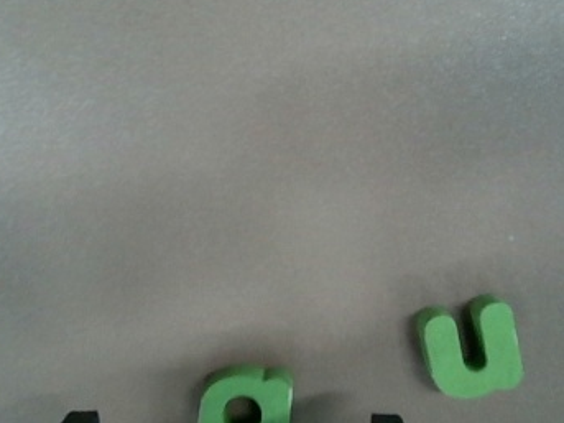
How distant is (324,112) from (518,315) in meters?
0.074

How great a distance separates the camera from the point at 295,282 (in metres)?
0.166

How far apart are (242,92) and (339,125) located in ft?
0.084

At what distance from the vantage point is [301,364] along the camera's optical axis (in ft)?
0.558

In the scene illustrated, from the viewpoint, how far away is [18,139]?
16.0cm

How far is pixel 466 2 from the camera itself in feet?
0.512

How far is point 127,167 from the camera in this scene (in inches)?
6.35

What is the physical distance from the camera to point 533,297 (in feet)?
0.550

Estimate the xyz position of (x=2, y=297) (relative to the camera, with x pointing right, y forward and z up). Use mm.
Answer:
(-74, 166, -23)

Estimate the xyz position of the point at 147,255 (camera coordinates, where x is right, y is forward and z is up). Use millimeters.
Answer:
(-35, 165, -12)

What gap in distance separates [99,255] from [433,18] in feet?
0.338

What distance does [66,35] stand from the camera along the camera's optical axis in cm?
15.6

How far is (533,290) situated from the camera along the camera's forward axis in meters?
0.167

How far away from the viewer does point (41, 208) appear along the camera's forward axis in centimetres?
16.3

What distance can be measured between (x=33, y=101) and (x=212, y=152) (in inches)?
1.83

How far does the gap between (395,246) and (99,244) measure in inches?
3.01

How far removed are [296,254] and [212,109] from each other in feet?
0.139

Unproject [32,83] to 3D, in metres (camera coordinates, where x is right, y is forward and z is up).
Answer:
(-0.062, 0.158, 0.032)
